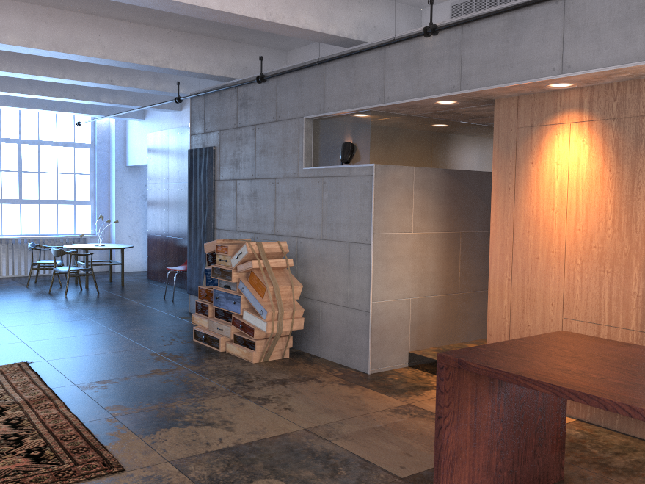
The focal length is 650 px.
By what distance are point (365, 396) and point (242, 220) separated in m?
3.62

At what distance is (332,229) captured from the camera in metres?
7.10

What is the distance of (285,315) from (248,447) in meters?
2.44

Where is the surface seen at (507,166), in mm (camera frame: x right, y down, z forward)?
(1657, -677, 5764)

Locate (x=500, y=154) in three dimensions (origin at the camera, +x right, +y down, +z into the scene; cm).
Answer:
(161, -79, 582)

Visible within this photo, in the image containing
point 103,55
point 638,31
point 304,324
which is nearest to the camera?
point 638,31

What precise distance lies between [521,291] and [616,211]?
1117mm

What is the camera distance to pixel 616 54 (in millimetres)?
4393

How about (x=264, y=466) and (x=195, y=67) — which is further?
(x=195, y=67)

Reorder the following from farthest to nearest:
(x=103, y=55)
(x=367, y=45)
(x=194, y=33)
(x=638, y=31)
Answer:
(x=194, y=33) → (x=103, y=55) → (x=367, y=45) → (x=638, y=31)

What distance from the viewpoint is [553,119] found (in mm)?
5368

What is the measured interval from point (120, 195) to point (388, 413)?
11576 mm

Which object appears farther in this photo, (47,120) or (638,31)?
(47,120)

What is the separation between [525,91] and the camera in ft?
17.8

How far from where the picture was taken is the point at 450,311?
23.9 ft

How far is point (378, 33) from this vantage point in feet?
23.1

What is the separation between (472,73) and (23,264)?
12043 mm

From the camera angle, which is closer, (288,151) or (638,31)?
(638,31)

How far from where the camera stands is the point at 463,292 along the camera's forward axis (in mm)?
7412

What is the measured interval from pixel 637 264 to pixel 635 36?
1.65m

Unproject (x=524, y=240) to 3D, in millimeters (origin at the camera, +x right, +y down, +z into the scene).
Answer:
(1770, -13, 5635)

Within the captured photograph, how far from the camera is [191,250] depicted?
1000cm

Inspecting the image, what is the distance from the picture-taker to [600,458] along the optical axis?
14.7 ft
